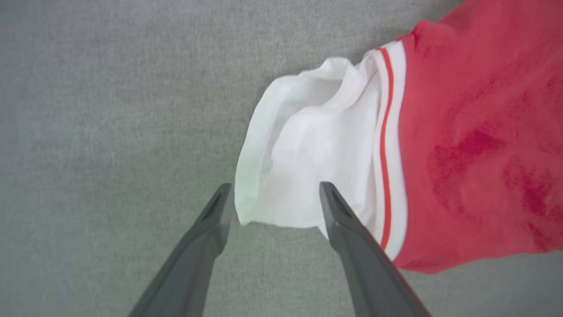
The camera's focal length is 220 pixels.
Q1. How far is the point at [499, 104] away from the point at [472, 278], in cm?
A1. Looks like 14.0cm.

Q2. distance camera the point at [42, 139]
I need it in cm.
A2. 14.3cm or so.

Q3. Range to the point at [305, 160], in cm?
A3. 14.1cm.

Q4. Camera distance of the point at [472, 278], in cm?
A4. About 16.8cm from the camera.

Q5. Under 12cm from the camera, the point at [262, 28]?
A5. no

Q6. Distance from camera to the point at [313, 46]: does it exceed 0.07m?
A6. yes

